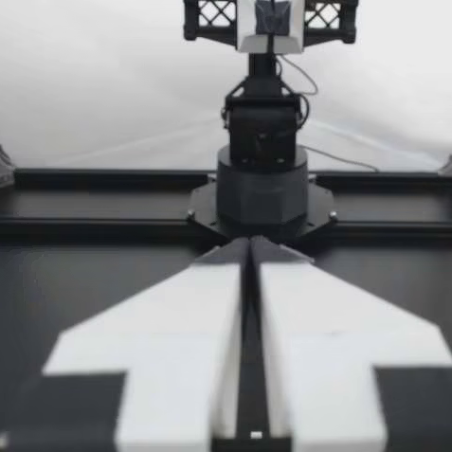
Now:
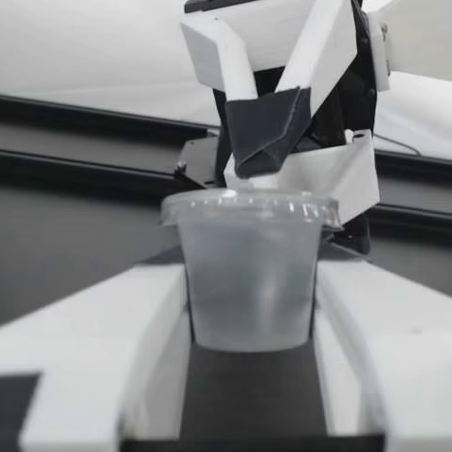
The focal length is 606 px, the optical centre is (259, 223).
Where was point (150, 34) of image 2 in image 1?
[151, 99]
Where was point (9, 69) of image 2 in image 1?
[43, 143]
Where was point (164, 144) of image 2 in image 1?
[175, 194]
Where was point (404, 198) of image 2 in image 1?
[364, 211]
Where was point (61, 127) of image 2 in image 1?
[93, 189]
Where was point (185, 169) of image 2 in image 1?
[194, 215]
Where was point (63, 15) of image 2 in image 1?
[80, 95]
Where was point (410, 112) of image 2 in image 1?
[372, 130]
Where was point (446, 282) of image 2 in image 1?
[391, 277]
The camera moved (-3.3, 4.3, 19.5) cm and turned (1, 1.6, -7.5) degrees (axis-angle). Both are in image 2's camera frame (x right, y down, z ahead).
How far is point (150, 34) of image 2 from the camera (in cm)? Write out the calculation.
Match in image 1: (151, 99)
Lens distortion: small
With the camera's turn undone = (151, 99) rotated by (-1, -1.6, 7.5) degrees = (150, 95)
Shift in y = 95 - 34 = 61 px
Pixels from centre = 95 - 223 = -128 px
Depth = (focal length · move down - pixels from centre · move ahead) / shift = (606 · 4.3 - (-128) · 19.5) / 61 = (2605.8 - (-2496)) / 61 = 5101.8 / 61 = 83.6 cm
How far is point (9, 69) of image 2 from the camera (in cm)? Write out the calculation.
Match in image 1: (43, 143)
Lens distortion: small
With the camera's turn undone = (43, 143) rotated by (-1, -1.6, 7.5) degrees = (36, 124)
Shift in y = 124 - 69 = 55 px
Pixels from centre = 124 - 223 = -99 px
Depth = (focal length · move down - pixels from centre · move ahead) / shift = (606 · 4.3 - (-99) · 19.5) / 55 = (2605.8 - (-1930.5)) / 55 = 4536.3 / 55 = 82.5 cm
